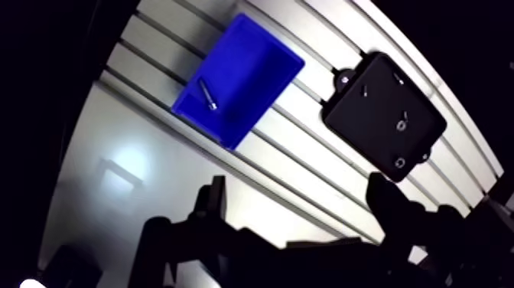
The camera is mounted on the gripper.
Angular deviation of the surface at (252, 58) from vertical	88 deg
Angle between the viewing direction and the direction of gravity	23 deg
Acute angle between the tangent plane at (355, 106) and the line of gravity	88 deg
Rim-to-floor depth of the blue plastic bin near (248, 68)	70 mm
